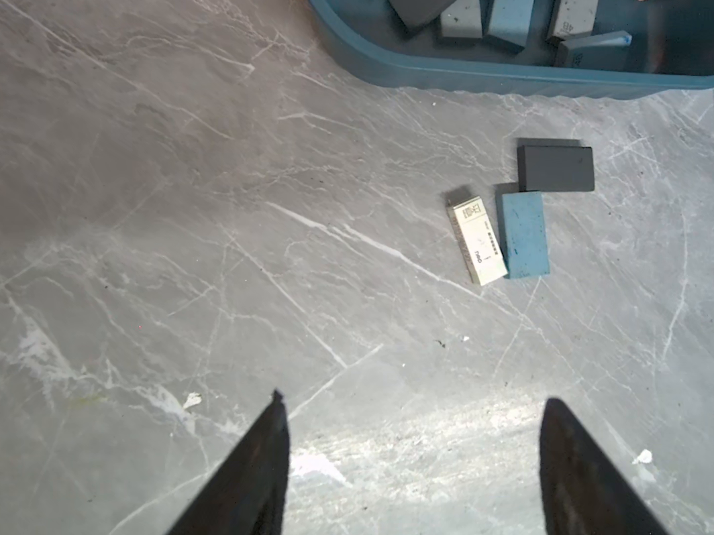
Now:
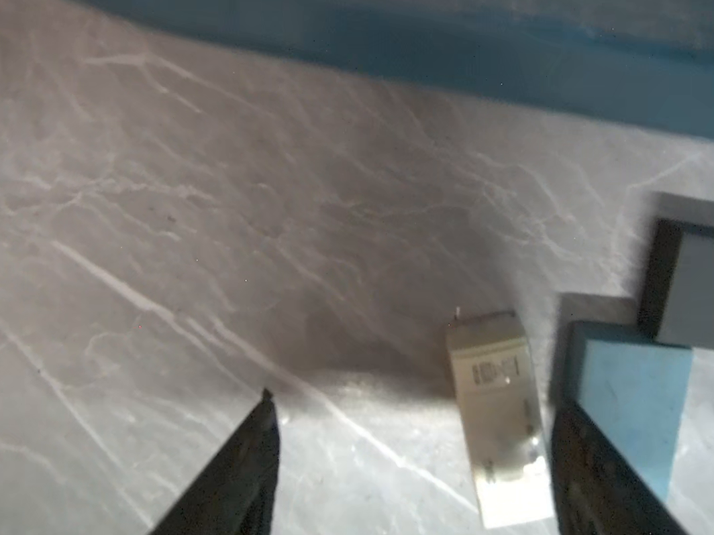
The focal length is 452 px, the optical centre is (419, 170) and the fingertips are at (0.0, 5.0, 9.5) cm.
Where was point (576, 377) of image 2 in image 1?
[502, 213]
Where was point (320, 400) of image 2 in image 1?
[398, 255]
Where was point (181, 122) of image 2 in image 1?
[322, 138]
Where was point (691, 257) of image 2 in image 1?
[529, 157]
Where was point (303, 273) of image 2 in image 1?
[382, 196]
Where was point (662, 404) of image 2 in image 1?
[535, 215]
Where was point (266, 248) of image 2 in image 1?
[365, 187]
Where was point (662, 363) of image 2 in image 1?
[531, 198]
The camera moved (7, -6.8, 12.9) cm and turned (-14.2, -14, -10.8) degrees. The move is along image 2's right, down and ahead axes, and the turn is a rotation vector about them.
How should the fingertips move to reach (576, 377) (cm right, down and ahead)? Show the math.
Match in image 1: (502, 213)
Lens distortion: small
Corrected for the turn = (502, 213) rotated by (14.2, 14, 10.8) degrees = (625, 127)
Shift in y = 127 - 377 = -250 px
Pixels from centre = 127 - 170 = -43 px
Depth = (focal length * move down - pixels from centre * move ahead) / shift = (452 * (-6.8) - (-43) * 12.9) / (-250) = (-3073.6 - (-554.7)) / (-250) = -2518.9 / (-250) = 10.1 cm
Right of the camera ≈ 3.5 cm
Down from the camera ≈ 4.4 cm
Offset = (right, down, depth) - fingertips = (3.5, 4.4, 10.1) - (0.0, 5.0, 9.5) = (3.5, -0.6, 0.6) cm
If I closed now, would that point be between the fingertips? maybe
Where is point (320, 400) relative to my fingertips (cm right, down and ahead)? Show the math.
Match in image 1: (398, 255)
Lens distortion: small
Corrected for the turn = (398, 255) rotated by (14.2, 14, 10.8) degrees = (504, 148)
Shift in y = 148 - 400 = -252 px
Pixels from centre = 148 - 170 = -22 px
Depth = (focal length * move down - pixels from centre * move ahead) / shift = (452 * (-6.8) - (-22) * 12.9) / (-252) = (-3073.6 - (-283.8)) / (-252) = -2789.8 / (-252) = 11.1 cm
Right of the camera ≈ -2.4 cm
Down from the camera ≈ 5.3 cm
Offset = (right, down, depth) - fingertips = (-2.4, 5.3, 11.1) - (0.0, 5.0, 9.5) = (-2.4, 0.3, 1.6) cm
If I closed now, would that point be between the fingertips? maybe
